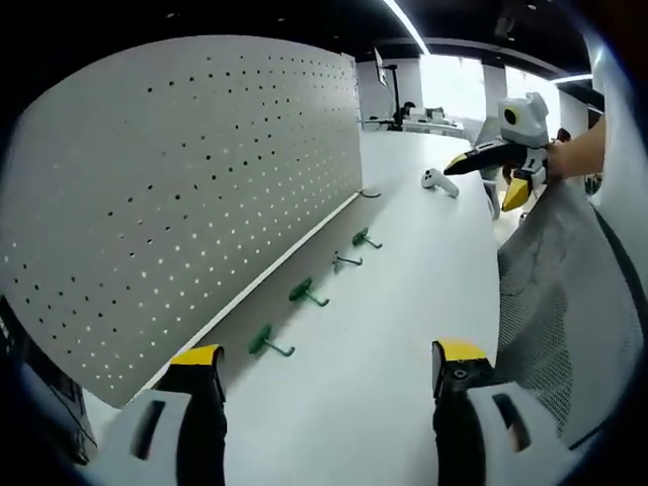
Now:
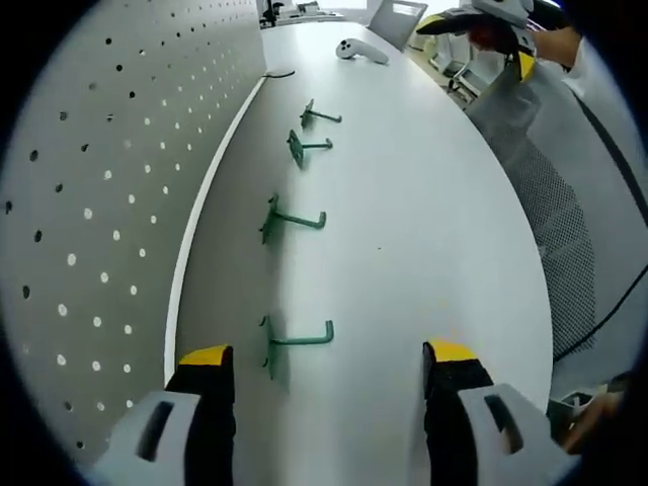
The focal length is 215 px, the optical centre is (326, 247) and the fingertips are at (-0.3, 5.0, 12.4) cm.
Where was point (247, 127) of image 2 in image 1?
[316, 238]
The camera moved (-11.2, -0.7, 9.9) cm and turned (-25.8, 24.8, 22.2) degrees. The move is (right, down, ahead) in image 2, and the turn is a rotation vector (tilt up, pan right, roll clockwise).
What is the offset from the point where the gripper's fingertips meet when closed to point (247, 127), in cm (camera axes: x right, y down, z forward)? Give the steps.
Match in image 1: (316, 238)
Lens distortion: too large to triangulate
Depth by eye ≈ 22.9 cm
Right of the camera ≈ -10.1 cm
Down from the camera ≈ -15.4 cm
Offset = (right, down, depth) - fingertips = (-10.1, -15.4, 22.9) - (-0.3, 5.0, 12.4) = (-9.8, -20.4, 10.5) cm
Between the fingers? no
